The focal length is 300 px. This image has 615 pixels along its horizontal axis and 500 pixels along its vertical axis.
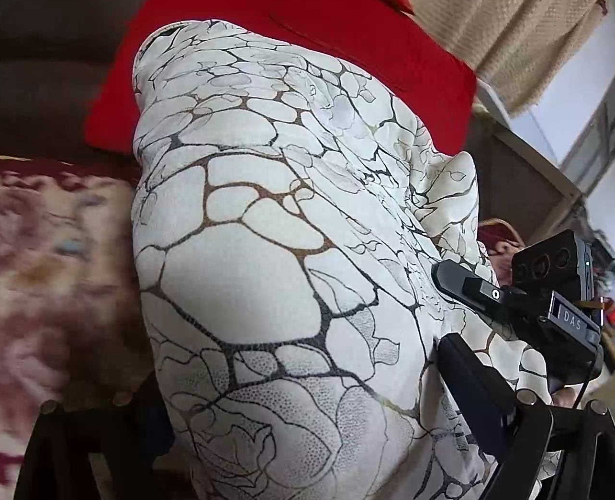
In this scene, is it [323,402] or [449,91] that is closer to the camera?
[323,402]

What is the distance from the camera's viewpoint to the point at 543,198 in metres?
0.770

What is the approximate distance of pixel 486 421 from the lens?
0.217ft

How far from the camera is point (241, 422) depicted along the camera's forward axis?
65mm

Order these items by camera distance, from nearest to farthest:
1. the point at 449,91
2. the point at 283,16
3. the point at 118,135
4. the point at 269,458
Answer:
1. the point at 269,458
2. the point at 118,135
3. the point at 283,16
4. the point at 449,91

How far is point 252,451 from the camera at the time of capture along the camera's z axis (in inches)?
2.49

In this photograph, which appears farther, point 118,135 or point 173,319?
point 118,135

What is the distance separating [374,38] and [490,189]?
70.7 centimetres

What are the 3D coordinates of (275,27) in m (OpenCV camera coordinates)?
(-0.072, -0.470, 0.490)

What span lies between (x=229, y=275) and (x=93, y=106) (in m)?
0.514

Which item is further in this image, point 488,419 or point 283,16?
point 283,16

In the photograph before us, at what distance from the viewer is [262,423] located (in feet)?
0.209

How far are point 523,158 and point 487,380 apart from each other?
1.119 meters

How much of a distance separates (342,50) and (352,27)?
0.250ft

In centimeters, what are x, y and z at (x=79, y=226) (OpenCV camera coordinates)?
(-17.4, -1.9, 17.3)

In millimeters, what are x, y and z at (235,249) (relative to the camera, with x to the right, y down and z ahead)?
(-19, 0, 76)

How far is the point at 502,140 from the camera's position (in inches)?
35.25

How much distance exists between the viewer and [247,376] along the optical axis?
0.217ft

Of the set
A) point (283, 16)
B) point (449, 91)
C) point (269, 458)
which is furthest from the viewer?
point (449, 91)

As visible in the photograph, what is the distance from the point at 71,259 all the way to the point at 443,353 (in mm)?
227

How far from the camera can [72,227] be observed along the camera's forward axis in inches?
6.64

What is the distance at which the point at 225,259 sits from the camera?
0.246 feet

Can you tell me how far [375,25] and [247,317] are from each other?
31.13 inches
